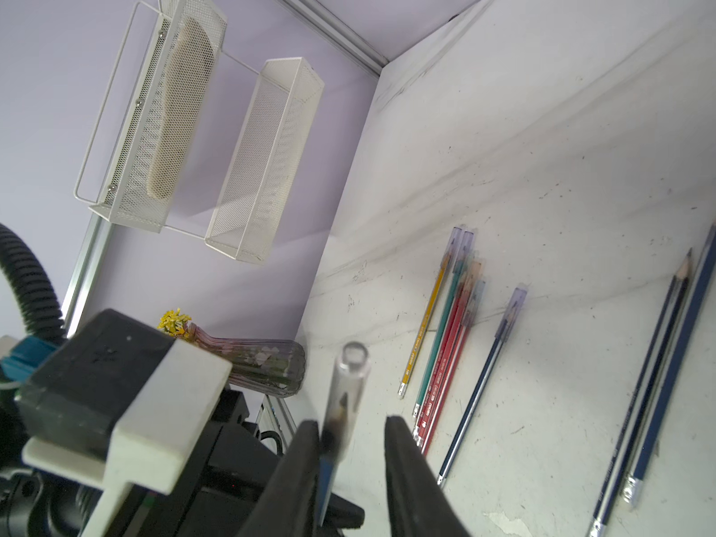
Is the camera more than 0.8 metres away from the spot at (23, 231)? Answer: No
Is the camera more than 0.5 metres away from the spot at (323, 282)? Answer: Yes
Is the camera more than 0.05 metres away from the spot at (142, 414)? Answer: Yes
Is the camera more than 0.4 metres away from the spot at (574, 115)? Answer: No
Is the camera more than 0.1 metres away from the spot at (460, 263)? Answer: Yes
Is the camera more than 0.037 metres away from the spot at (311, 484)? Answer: Yes
